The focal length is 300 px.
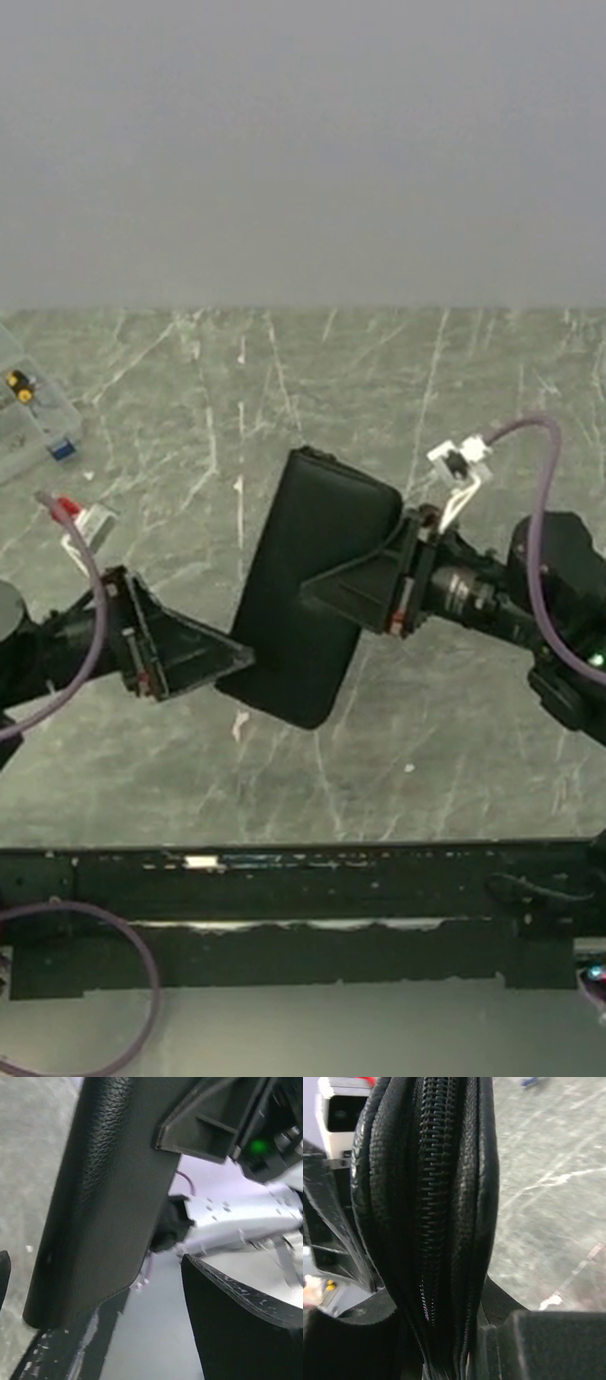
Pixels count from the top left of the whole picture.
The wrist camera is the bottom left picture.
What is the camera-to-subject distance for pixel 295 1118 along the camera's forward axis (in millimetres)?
301

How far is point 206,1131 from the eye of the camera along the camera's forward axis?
208 millimetres

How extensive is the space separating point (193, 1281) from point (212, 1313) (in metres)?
0.025

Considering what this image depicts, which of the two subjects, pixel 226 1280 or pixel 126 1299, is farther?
pixel 126 1299

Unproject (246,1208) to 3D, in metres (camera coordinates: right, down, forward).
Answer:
(0.153, -0.034, 0.516)

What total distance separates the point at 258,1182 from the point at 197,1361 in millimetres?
564

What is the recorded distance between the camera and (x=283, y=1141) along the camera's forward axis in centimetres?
32.8

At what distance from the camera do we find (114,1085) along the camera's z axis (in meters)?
0.127

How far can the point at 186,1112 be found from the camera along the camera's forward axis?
17.4 centimetres

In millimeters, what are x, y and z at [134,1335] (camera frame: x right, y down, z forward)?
(-31, 191, 533)

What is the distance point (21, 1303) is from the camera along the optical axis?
330mm

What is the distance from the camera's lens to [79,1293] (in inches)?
6.23

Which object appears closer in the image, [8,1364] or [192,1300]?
[192,1300]

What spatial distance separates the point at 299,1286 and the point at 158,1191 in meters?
0.820

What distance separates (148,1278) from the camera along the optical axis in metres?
0.659

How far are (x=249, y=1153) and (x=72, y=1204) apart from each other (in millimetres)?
251

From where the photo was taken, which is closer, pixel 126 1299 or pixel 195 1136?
pixel 195 1136

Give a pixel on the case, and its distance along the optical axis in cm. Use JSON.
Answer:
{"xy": [113, 1181], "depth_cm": 14.6}
